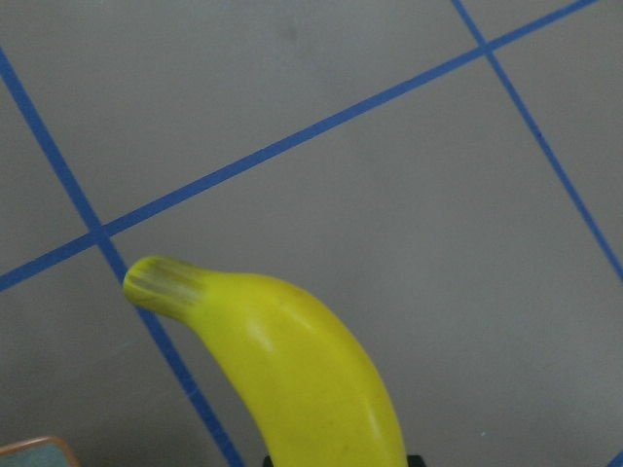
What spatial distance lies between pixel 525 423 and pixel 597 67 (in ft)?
1.287

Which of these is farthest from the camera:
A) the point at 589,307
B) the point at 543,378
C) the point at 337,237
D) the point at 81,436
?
the point at 589,307

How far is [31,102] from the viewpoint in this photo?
0.333 m

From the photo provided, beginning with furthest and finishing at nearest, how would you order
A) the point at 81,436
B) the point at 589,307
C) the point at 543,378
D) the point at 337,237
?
the point at 589,307 → the point at 543,378 → the point at 337,237 → the point at 81,436

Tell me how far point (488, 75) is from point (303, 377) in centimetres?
42.7

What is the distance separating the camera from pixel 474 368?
0.397 meters

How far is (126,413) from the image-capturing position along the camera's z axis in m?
0.316

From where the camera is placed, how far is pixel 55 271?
31.9cm

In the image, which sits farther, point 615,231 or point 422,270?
point 615,231

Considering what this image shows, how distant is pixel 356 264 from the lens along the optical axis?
383 millimetres

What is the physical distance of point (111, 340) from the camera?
32.1cm

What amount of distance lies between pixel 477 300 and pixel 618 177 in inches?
9.01

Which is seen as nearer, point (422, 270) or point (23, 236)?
point (23, 236)

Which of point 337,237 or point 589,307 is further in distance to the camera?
point 589,307

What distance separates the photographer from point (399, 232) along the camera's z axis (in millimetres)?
400

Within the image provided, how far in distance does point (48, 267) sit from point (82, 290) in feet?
0.093

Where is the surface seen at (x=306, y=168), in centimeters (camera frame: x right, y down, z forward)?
(-0.5, -5.7, 38.5)

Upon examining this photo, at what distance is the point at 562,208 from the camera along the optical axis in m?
0.454

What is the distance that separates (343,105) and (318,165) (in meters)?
0.063

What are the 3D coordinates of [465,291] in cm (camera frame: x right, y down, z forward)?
(13.9, 5.1, 40.7)

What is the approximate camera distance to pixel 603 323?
443 mm

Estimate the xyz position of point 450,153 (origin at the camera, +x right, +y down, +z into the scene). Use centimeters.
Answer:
(13.1, -7.8, 42.8)

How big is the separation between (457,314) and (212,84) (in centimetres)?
28.9
